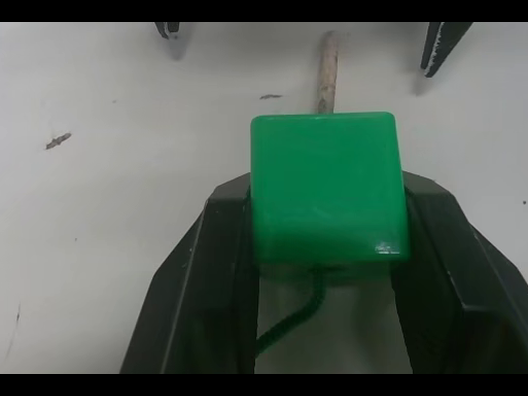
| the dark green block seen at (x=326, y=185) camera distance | 7 centimetres |
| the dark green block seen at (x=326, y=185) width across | 3 centimetres |
